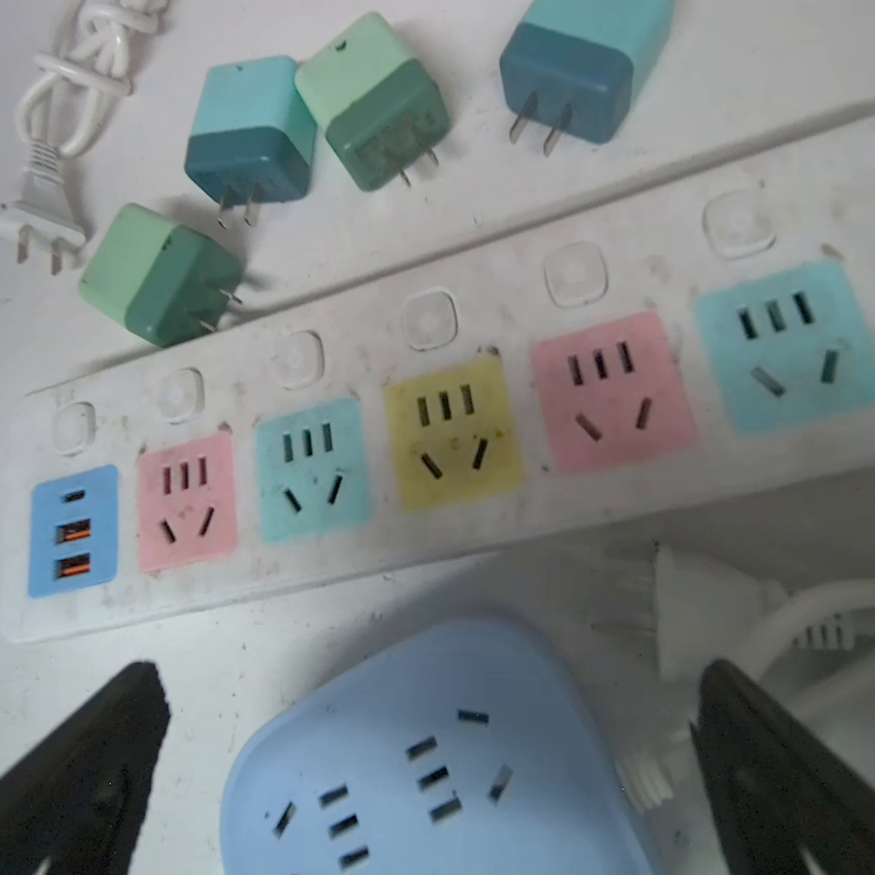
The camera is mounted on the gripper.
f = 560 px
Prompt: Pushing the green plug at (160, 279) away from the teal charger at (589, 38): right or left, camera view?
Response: left

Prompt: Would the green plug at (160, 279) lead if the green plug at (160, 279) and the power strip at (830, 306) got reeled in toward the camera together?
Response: no

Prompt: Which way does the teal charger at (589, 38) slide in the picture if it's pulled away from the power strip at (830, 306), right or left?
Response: left

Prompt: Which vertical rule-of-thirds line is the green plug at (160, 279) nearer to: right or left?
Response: left

